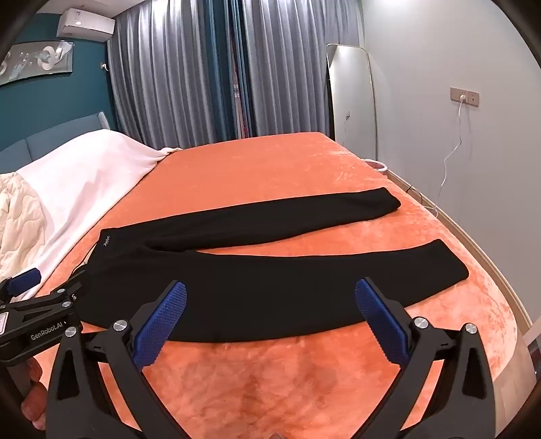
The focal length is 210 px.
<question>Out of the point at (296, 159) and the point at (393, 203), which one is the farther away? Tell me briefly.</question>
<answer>The point at (296, 159) is more distant.</answer>
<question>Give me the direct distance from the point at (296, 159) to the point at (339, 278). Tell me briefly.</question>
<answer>I get 710 mm.</answer>
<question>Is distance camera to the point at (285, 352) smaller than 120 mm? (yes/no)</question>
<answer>no</answer>
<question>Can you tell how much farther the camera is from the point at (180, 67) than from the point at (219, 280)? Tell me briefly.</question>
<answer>1270 mm behind.</answer>
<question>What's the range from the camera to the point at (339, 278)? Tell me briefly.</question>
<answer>309 mm, roughly.</answer>
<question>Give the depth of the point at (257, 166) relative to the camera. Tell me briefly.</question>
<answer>I'd estimate 862 mm.</answer>
